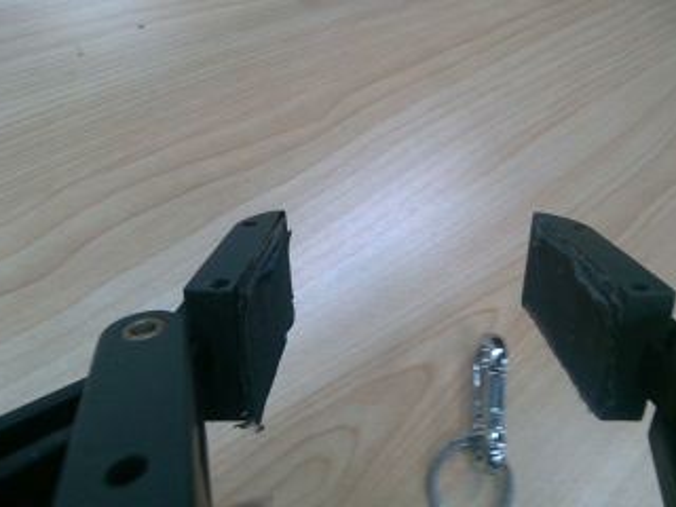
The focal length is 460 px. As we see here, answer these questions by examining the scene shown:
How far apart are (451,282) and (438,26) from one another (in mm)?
169

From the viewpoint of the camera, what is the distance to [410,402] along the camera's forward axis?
171mm

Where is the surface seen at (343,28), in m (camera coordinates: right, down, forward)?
(0.004, -0.127, 0.259)

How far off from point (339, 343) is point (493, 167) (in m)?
0.122

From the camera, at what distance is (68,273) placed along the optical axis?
0.177m

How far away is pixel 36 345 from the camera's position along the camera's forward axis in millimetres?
165

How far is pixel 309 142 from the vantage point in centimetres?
21.9

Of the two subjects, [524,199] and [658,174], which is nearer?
[524,199]

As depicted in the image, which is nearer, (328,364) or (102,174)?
(328,364)

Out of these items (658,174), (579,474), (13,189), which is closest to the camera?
(579,474)

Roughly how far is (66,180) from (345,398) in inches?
5.55

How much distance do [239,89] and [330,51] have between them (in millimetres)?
57

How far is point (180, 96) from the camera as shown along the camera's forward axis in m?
0.221

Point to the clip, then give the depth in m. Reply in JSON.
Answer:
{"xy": [486, 408], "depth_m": 0.158}

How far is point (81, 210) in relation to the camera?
189 mm

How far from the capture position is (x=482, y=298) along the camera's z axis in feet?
0.636

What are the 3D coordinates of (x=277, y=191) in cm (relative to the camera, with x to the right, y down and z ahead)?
(-2.6, -2.7, 20.5)

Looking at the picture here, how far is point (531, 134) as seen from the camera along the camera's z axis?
0.795ft
